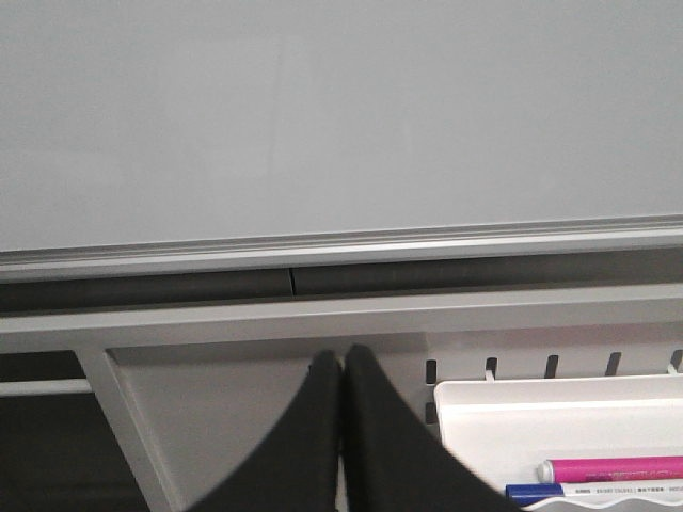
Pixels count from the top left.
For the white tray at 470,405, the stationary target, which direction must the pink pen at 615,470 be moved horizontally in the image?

left

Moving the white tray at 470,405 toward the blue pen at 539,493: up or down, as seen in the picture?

down

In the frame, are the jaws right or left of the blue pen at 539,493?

left

